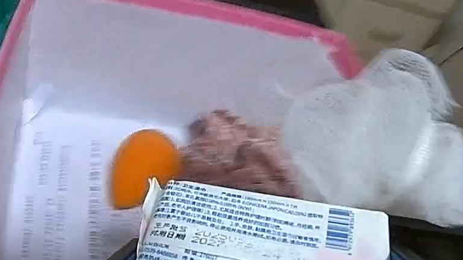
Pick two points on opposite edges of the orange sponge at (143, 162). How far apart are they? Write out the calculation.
Actual size ≈ 4.7 cm
Edge pixels: (110, 189), (171, 141)
Size in pixels = sqrt((171 - 110)^2 + (189 - 141)^2) = 78 px
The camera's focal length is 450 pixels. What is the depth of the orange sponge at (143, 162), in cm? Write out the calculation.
Distance from the camera = focal length * actual size / size in pixels = 450 * 4.7 / 78 = 27.1 cm
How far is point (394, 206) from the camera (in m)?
0.146
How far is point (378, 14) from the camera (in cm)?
117.3
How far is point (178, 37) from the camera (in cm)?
26.9
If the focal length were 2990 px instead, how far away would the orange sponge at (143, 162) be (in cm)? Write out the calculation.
Distance from the camera = focal length * actual size / size in pixels = 2990 * 4.7 / 78 = 180.2 cm
